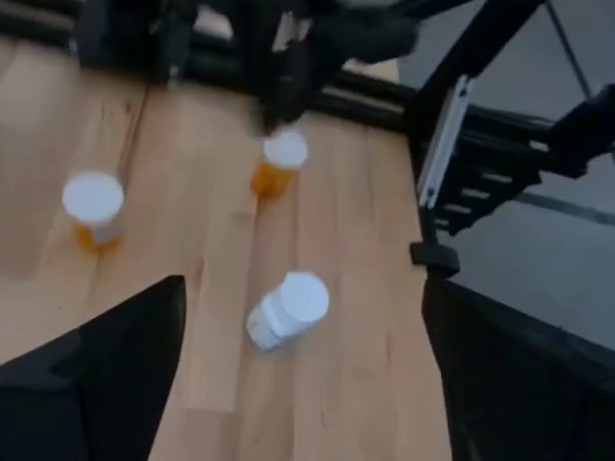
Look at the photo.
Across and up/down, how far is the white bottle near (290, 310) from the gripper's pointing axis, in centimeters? In gripper coordinates, pointing the fingers straight at the white bottle near (290, 310) calls for a shift of 0.1 centimeters to the right and 11.1 centimeters down.
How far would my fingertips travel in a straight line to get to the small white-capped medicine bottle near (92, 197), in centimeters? Looks like 27.2 centimeters.
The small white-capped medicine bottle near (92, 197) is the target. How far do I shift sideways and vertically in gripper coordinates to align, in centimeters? It's 15.2 centimeters to the left and 3.7 centimeters down in the gripper's frame.
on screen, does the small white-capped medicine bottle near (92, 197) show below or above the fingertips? The small white-capped medicine bottle near (92, 197) appears above the fingertips in the camera image.
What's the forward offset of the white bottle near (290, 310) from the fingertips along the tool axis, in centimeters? 17.9 centimeters in the pointing direction.
